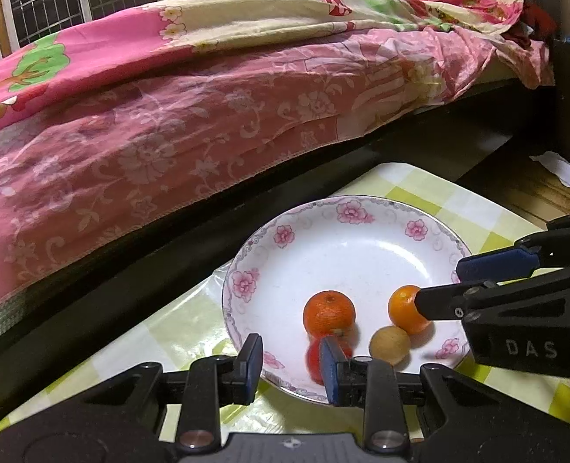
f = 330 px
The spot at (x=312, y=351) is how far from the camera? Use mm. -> 195 mm
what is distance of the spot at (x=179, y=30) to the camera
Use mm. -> 282 mm
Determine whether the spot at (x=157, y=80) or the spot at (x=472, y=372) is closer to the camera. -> The spot at (x=472, y=372)
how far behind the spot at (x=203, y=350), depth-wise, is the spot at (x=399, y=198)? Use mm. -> 102 mm
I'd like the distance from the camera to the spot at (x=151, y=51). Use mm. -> 254 mm
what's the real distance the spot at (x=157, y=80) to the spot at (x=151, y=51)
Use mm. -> 49 mm
